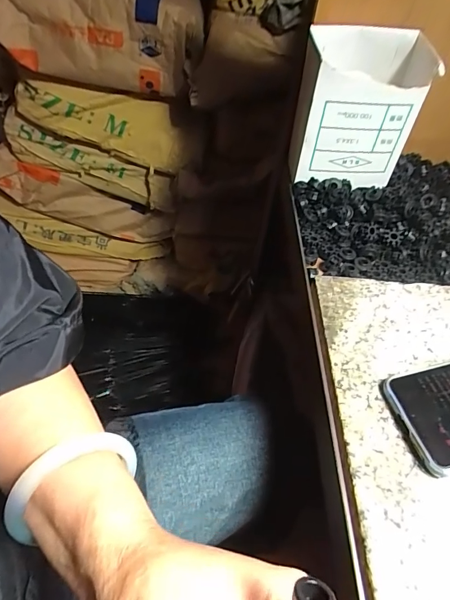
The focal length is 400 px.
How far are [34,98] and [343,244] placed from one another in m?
0.813

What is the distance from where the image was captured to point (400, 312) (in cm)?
36.6

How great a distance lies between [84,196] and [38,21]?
16.35 inches

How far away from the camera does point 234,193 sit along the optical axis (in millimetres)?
1039

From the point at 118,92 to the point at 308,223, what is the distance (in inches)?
25.67

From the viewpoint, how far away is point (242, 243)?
45.32 inches

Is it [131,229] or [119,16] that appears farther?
[131,229]

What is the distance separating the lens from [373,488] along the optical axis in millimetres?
258

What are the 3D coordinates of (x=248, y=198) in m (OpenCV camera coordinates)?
(0.060, -0.261, 1.040)

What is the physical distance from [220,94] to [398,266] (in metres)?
0.616

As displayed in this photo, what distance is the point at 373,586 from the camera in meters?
0.222

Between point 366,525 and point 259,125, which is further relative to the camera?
point 259,125

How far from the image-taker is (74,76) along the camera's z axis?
2.769ft

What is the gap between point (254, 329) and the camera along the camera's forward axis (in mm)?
806

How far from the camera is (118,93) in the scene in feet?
2.925

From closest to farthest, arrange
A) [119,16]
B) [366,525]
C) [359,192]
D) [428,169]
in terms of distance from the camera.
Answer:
[366,525], [359,192], [428,169], [119,16]

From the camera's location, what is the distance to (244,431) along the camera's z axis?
0.398m

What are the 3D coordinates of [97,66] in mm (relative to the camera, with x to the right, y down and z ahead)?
(-256, -471, 820)

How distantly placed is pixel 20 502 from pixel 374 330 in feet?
0.934

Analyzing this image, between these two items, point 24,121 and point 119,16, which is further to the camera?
point 24,121

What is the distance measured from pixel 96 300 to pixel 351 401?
1.175 meters

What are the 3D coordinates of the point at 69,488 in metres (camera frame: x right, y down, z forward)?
(-0.075, 0.091, 0.193)

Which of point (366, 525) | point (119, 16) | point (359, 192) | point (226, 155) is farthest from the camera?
point (226, 155)
